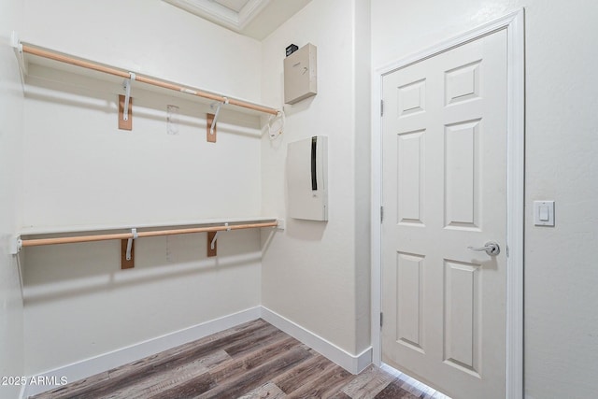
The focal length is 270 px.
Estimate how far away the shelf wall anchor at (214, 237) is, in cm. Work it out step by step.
Endpoints: (226, 223), (208, 257)
Actual span ≈ 33.6 cm
Span in the image = √((226 − 208)² + (257 − 223)²) = 38 px
Distance from the camera = focal length × actual span / span in the image = 270 × 33.6 / 38 = 238.7 cm
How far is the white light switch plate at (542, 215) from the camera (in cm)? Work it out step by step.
Endpoints: (543, 200), (543, 226)
Actual span ≈ 12.1 cm
Span in the image = 226 − 200 = 26 px
Distance from the camera = focal length × actual span / span in the image = 270 × 12.1 / 26 = 125.7 cm
